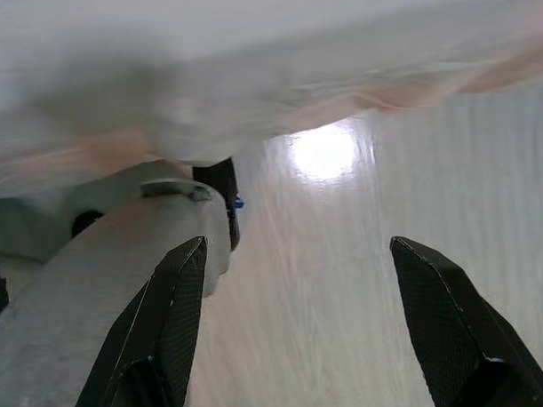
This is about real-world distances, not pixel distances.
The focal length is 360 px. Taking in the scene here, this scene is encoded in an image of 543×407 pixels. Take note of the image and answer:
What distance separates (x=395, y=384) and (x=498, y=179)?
42.5cm

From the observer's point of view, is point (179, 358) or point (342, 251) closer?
point (179, 358)

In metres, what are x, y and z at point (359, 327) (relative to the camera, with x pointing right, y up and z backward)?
(0.163, -0.230, -0.670)

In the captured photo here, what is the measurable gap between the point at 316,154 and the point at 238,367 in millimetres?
438

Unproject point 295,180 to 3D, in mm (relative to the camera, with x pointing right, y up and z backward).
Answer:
(40, 38, -612)

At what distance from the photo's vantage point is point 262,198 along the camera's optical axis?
24.26 inches

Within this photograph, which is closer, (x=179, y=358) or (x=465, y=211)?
(x=179, y=358)

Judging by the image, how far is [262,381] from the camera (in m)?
0.714

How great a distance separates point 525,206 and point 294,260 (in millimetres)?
400

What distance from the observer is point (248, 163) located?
0.604 metres

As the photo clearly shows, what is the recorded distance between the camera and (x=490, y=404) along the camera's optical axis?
69 mm

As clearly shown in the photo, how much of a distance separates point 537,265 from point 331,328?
14.78 inches

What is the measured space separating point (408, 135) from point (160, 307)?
0.588 metres

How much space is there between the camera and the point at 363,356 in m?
0.684

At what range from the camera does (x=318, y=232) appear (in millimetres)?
633

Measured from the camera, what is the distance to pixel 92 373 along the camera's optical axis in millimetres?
66

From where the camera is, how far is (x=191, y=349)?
0.294ft

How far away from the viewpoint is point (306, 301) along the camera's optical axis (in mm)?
671

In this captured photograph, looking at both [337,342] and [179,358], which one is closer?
[179,358]

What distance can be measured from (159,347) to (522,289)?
0.745m

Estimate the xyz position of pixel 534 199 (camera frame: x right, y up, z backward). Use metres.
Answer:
(0.439, 0.007, -0.603)
